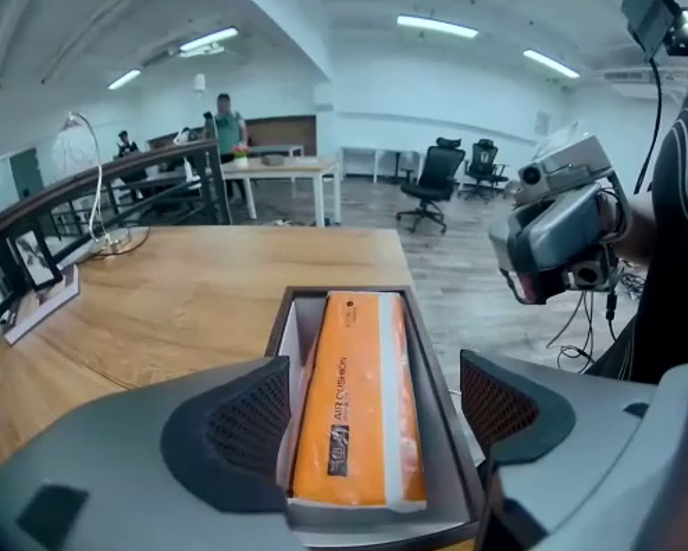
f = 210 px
[request] What is the depth value of the point at [553, 315]? Report lengths in feet. Round it.
[reply] roughly 4 ft
[request] What is the depth value of the point at [360, 180]? Report lengths in feet. Round it.
[reply] roughly 15 ft
[request] What is the depth value of the point at [327, 198]? Report lengths in feet. Round it.
[reply] roughly 11 ft
[request] What is the depth value of the point at [303, 135]? Report lengths in feet. Round it.
[reply] roughly 14 ft
[request] Say which is more distant from the camera: the orange tissues @ [348, 395] or the tissue holder @ [348, 292].
[reply] the tissue holder
[request] Find the depth of the point at [246, 93]. Report lengths in feet. Round it.
[reply] roughly 12 ft
[request] Which object has the greater depth, the point at [445, 89] or the point at [330, 330]?
[reply] the point at [445, 89]
